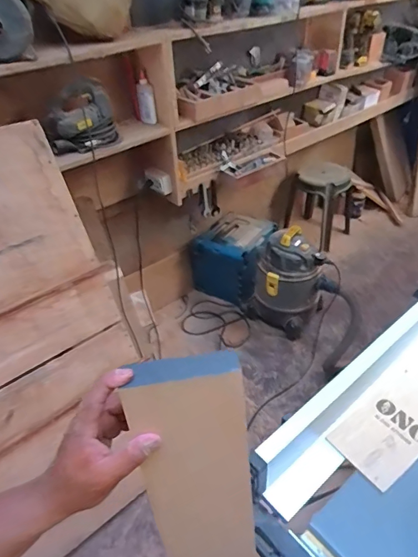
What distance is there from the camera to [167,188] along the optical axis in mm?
1594

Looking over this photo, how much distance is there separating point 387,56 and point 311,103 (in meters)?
0.473

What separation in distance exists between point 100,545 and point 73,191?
117.8cm

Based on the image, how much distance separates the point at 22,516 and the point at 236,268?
1.714 meters

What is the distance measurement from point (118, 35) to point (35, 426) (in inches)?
44.21

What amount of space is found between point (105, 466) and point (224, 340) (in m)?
1.651

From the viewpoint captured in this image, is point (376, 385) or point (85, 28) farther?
point (85, 28)

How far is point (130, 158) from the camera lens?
55.97 inches

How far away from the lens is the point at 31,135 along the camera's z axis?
1066 millimetres

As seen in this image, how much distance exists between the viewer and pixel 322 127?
2052 millimetres

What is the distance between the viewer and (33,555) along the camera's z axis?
115.1cm

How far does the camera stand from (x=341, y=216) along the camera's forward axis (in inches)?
100.90

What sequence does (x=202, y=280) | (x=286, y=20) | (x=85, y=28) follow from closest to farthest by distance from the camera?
(x=85, y=28)
(x=286, y=20)
(x=202, y=280)

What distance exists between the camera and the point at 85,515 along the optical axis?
1219mm

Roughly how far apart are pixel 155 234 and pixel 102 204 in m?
0.354

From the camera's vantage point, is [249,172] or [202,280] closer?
[249,172]

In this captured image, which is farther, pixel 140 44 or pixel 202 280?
pixel 202 280

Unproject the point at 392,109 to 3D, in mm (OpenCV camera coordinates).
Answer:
(1087, -1002, 2430)

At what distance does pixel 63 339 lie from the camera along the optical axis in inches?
47.36

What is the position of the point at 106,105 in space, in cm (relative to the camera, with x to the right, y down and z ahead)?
(-30.6, -52.0, 125.6)

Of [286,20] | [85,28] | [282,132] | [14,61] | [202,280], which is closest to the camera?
[14,61]

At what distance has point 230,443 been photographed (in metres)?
0.437

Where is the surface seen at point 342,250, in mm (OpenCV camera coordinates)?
(817, -172, 2513)
